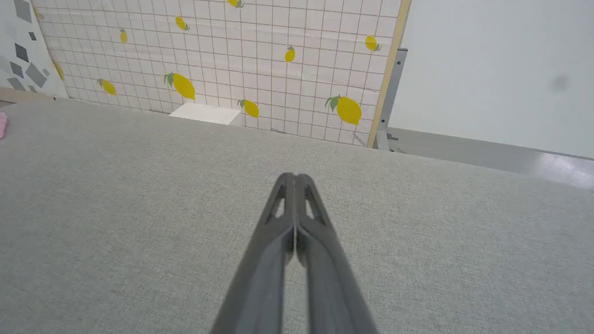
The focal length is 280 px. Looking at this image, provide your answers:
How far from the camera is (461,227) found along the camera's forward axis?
30.7 centimetres

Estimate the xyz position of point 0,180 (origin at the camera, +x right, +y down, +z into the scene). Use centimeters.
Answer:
(-34.9, 1.7, 31.0)

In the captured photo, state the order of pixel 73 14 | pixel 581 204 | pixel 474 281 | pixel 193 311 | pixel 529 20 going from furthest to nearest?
1. pixel 73 14
2. pixel 529 20
3. pixel 581 204
4. pixel 474 281
5. pixel 193 311

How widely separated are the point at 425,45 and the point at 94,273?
1.016 meters

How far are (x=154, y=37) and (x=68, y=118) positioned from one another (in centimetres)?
57.0

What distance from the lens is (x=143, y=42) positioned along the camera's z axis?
911mm

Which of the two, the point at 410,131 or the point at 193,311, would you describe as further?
the point at 410,131

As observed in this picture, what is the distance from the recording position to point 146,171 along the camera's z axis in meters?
0.340

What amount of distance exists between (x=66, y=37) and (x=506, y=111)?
1573mm

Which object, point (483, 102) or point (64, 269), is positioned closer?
point (64, 269)

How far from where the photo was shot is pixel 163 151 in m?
0.380

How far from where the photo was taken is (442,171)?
40.0 centimetres

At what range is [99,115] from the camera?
46.5cm

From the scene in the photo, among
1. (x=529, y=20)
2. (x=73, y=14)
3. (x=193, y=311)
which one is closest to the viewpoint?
(x=193, y=311)

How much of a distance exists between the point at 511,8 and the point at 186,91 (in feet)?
3.437

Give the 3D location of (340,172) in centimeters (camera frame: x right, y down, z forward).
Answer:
(5.7, 0.7, 37.2)

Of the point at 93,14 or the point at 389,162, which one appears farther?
the point at 93,14

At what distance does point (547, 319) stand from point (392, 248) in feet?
0.415

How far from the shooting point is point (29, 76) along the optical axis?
3.601ft

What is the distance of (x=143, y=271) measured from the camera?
0.778 ft

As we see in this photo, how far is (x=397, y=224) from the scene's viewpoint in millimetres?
301

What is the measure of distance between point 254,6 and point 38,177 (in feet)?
2.254

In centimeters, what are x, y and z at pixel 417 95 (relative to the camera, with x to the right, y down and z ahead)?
(42.5, -25.1, 100.8)
